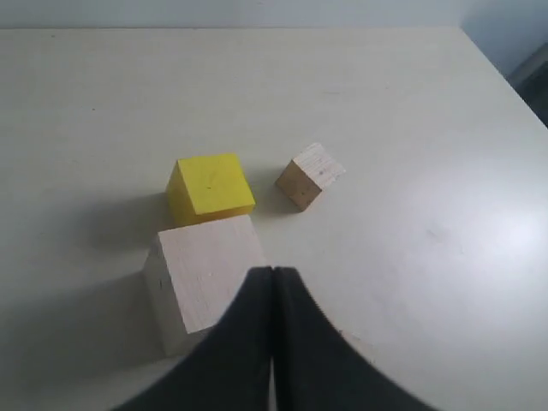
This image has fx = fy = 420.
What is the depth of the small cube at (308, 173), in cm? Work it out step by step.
Real span ≈ 6.6 cm
Edges: (286, 195), (329, 155)
Span in pixels = √((329 - 286)² + (195 - 155)²) = 59 px
Distance = focal length · real span / span in pixels = 420 · 6.6 / 59 = 47.0 cm
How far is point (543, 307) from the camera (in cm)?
55.5
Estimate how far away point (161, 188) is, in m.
0.433
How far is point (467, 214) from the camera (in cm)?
59.8
